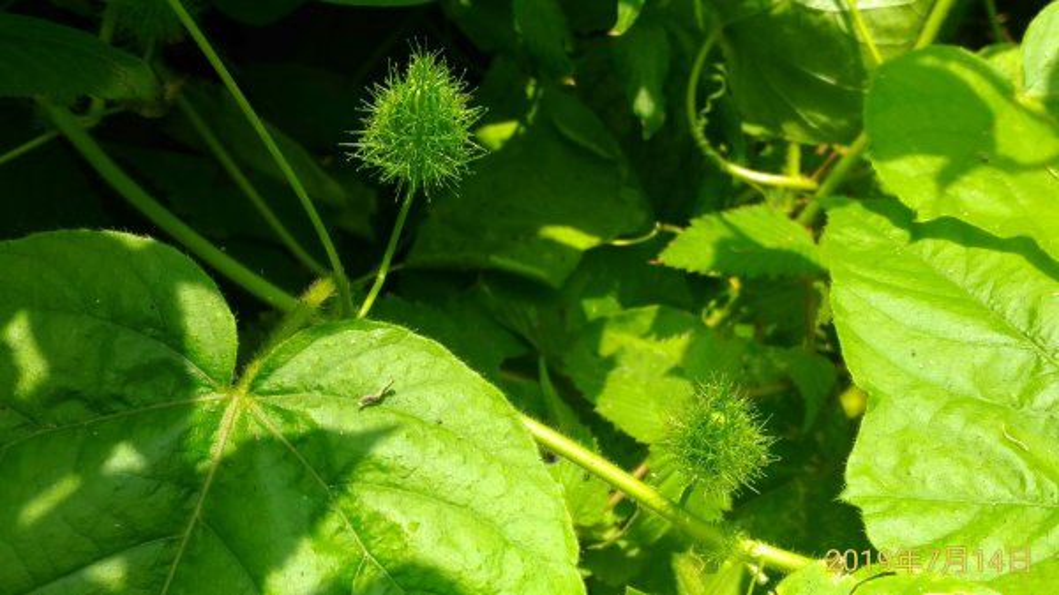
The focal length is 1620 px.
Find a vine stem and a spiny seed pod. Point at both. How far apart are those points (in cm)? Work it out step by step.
Vine stem: at (659, 500), depth: about 34.0 cm
Spiny seed pod: at (419, 126), depth: about 32.6 cm
Difference in the image plane: about 9.1 cm
Depth difference = 34.0 - 32.6 = 1.4 cm
Distance = sqrt(difference in the image plane^2 + depth difference^2) = sqrt(9.1^2 + 1.4^2) = 9.2 cm
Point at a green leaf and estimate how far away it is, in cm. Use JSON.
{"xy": [532, 209], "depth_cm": 41.1}
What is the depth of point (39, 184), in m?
0.39
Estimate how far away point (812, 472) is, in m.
0.38
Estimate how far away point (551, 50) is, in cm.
38.3
